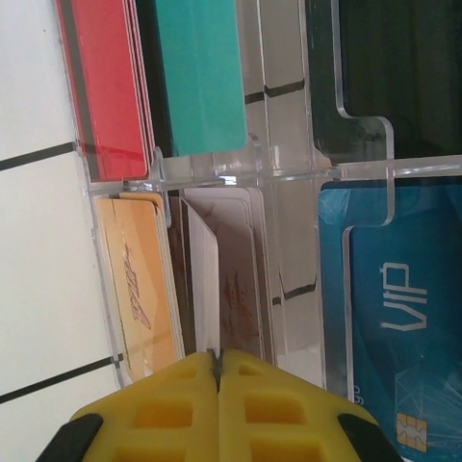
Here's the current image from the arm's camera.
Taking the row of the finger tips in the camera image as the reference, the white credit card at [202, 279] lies above it.
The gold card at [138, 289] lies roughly 6 cm from the fingertips.
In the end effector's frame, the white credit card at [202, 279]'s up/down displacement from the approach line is 1 cm up.
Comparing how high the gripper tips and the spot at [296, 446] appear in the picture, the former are higher.
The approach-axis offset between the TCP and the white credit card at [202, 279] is 3 cm.
